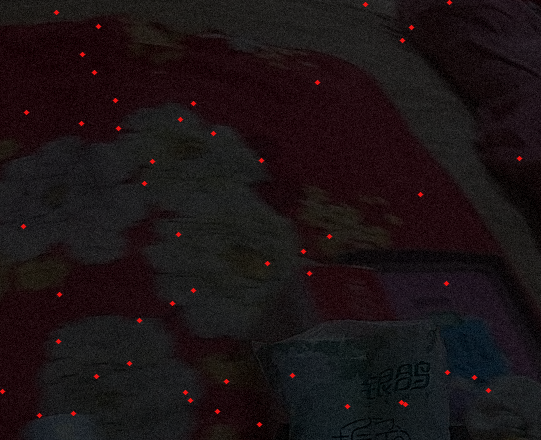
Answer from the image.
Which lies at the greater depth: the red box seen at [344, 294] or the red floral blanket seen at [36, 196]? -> red floral blanket
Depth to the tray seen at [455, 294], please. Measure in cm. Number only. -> 41.1
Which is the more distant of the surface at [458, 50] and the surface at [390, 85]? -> surface at [458, 50]
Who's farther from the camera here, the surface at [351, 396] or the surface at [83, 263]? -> surface at [83, 263]
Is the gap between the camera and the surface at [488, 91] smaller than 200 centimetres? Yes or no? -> Yes.
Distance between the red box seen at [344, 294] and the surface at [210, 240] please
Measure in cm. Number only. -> 14.5
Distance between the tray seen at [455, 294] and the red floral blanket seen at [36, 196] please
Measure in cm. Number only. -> 42.0
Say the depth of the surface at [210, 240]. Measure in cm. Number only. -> 36.3
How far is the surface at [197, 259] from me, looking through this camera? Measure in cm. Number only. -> 34.5
